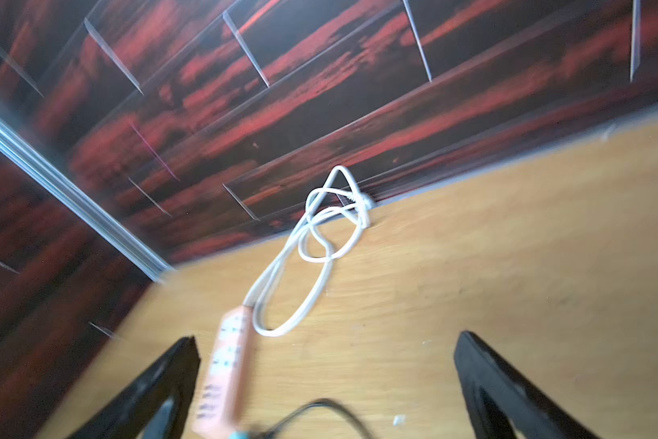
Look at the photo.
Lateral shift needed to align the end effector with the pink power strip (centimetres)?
left 13.1 centimetres
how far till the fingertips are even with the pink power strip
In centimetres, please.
11.6 centimetres
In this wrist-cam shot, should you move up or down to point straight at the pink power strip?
down
